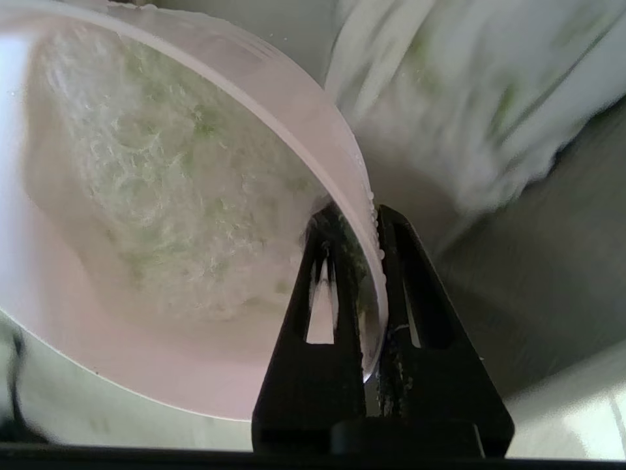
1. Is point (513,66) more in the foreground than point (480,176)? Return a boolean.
True
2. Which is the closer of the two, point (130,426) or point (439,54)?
point (439,54)
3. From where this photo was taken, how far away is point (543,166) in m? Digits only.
0.34
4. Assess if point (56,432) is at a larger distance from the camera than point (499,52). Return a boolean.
True
